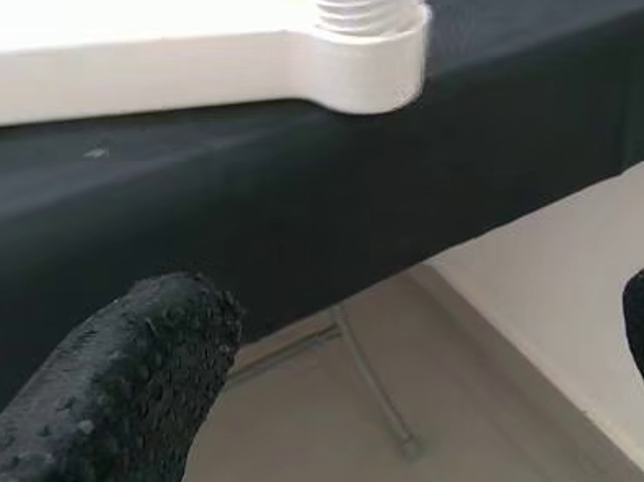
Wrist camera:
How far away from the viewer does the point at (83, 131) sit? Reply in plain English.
It's roughly 269 millimeters from the lens.
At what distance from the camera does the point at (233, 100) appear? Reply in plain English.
I'd say 275 millimeters.
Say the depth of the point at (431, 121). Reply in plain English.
It's about 283 millimeters away.
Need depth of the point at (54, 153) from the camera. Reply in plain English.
About 257 millimeters from the camera.
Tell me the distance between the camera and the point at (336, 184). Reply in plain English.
Approximately 271 millimeters.
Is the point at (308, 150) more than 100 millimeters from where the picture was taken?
Yes
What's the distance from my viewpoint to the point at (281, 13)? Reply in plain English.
That's 269 millimeters.
